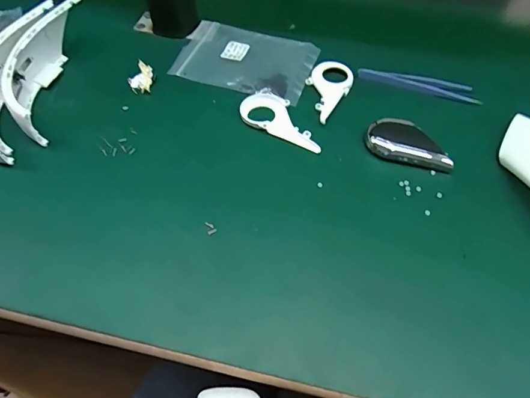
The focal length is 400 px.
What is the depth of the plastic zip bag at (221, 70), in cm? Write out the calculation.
Endpoints: (185, 45), (308, 76)
True size ≈ 14.4 cm
Apparent size = √((308 − 185)² + (76 − 45)²) = 127 px
Depth = focal length × true size ÷ apparent size = 400 × 14.4 ÷ 127 = 45.4 cm
